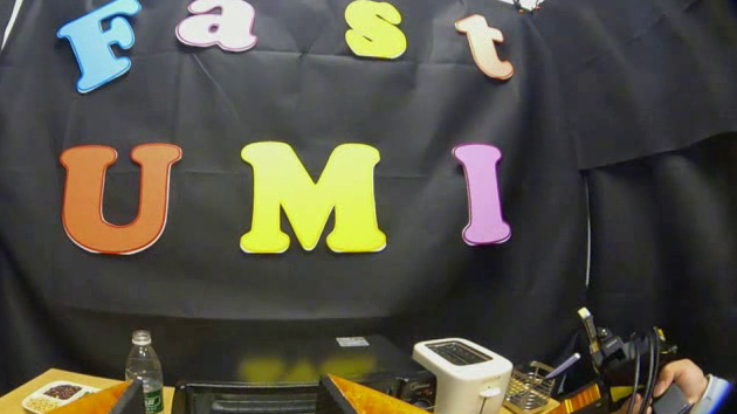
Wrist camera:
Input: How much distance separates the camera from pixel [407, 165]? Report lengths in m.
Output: ~0.910 m
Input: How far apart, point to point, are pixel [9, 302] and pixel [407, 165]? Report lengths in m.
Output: ~1.065 m
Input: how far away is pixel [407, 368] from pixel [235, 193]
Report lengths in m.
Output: ~0.557 m
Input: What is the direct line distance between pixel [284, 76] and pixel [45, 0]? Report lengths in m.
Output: ~0.854 m
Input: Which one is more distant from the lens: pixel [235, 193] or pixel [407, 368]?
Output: pixel [235, 193]
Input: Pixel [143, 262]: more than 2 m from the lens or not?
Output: no
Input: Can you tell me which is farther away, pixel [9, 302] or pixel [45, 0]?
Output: pixel [45, 0]
